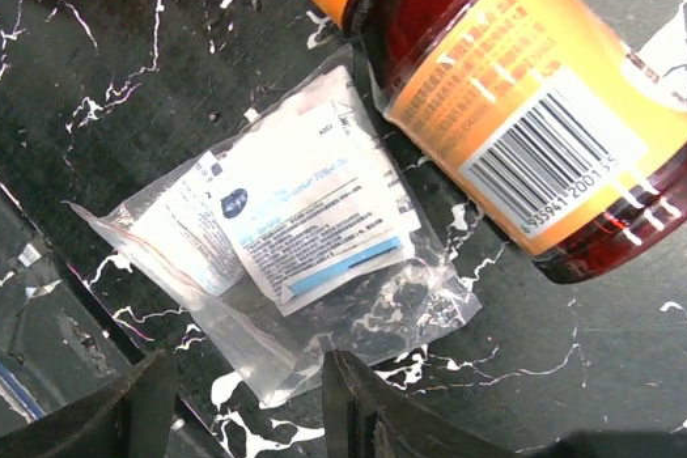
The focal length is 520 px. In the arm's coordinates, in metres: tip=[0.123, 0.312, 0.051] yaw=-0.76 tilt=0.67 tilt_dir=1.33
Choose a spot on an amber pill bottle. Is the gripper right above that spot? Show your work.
Amber pill bottle: pixel (537, 124)
Spot straight below the gripper: (288, 318)
Error right in the image ≈ 0.066 m
Error up in the image ≈ 0.064 m
Image right, in the arm's axes = (cos(yaw), sin(yaw)) = (cos(-0.76), sin(-0.76)) = (0.725, -0.689)
Image up, in the arm's axes = (-sin(yaw), cos(yaw)) = (0.689, 0.725)
Move = error right × image right + error up × image up = 0.066 × (0.725, -0.689) + 0.064 × (0.689, 0.725) = (0.092, 0.001) m
New position = tip + move = (0.123, 0.312) + (0.092, 0.001) = (0.215, 0.313) m
Length of the move = √(0.092² + 0.001²) = 0.092 m
Lined up (within 0.02 m)? 0.092 ≥ 0.02, so no
